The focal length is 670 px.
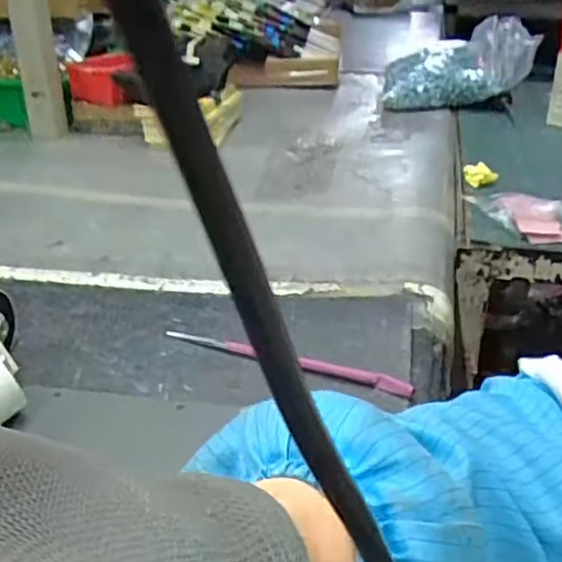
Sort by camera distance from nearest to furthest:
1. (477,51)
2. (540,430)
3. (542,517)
(542,517), (540,430), (477,51)

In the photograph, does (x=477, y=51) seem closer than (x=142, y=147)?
No

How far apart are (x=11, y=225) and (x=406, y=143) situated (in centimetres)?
56.0

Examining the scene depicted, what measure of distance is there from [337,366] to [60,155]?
28.80 inches

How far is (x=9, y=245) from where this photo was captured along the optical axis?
0.745 meters

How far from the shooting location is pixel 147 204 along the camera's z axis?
838 mm

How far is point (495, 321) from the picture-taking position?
1069 millimetres

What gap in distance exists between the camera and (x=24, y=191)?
2.821 feet

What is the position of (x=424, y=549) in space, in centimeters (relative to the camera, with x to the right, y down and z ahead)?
(3.8, 7.2, 18.0)

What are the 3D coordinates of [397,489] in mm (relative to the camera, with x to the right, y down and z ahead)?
(32, 58, 186)

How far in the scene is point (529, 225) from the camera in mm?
712

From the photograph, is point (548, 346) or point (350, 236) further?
point (548, 346)

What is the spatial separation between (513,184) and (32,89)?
29.21 inches

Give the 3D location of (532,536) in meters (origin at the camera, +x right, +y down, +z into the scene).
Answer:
(0.081, 0.082, 0.214)

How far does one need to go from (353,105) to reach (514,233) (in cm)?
57.9

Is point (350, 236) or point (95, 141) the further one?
point (95, 141)

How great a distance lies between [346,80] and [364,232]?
36.63 inches

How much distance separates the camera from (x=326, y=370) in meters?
0.501

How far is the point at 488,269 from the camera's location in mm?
691

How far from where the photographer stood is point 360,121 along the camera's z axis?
1169 mm

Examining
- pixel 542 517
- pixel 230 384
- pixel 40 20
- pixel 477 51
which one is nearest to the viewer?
pixel 542 517

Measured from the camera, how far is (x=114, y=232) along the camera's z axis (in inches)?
29.28

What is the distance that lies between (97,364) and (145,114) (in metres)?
0.610
